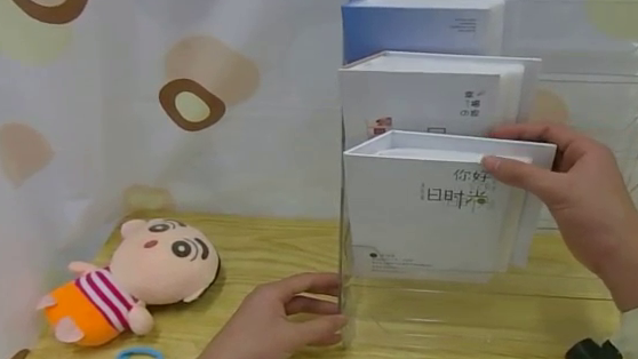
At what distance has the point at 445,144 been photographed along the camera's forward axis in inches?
18.41

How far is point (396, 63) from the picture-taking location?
46.2 cm

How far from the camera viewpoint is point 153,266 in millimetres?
631

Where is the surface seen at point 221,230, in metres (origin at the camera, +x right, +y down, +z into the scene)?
(-0.125, 0.075, 0.770)

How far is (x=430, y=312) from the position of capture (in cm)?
61.1

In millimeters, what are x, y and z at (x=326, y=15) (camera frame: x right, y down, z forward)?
(9, -172, 552)

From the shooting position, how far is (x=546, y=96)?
22.43 inches

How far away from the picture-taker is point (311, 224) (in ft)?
2.483

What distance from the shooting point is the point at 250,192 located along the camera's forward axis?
765 mm

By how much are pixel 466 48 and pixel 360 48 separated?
0.090m

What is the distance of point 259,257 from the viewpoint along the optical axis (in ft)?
2.355

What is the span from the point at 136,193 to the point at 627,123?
1.972ft

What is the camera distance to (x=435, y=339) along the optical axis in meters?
0.590

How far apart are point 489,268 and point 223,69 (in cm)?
35.6

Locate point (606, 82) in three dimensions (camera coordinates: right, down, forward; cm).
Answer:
(28.5, -10.8, 53.1)

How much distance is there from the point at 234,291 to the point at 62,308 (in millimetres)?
173
